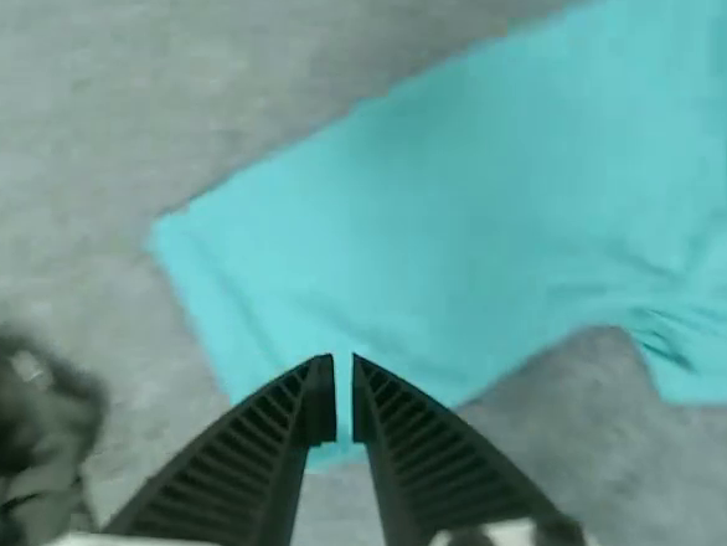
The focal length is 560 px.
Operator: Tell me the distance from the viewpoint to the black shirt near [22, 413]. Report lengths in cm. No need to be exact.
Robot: Roughly 28 centimeters from the viewpoint.
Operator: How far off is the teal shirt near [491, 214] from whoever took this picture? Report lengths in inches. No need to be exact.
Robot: I'd say 10 inches.
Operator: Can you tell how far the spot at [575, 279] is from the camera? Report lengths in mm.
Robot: It's about 257 millimeters away.
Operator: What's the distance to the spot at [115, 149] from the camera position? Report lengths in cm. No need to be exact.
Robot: Maybe 29 centimeters.
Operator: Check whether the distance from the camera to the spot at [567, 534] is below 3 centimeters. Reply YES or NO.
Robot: NO
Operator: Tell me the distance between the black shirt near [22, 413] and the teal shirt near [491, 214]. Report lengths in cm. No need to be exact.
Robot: They're about 25 centimeters apart.
